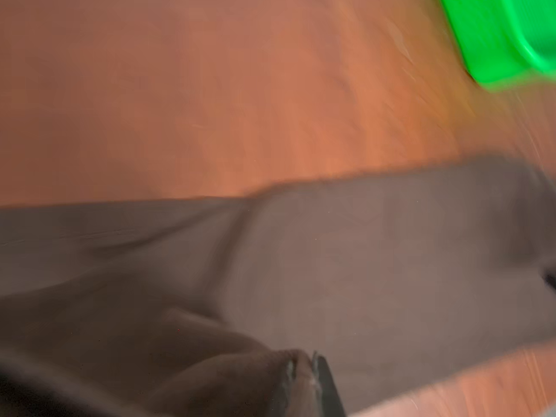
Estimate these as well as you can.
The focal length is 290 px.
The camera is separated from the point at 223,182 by 11.8 in.
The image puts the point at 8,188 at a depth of 9.9 in.
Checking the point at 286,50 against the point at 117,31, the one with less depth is the point at 117,31.
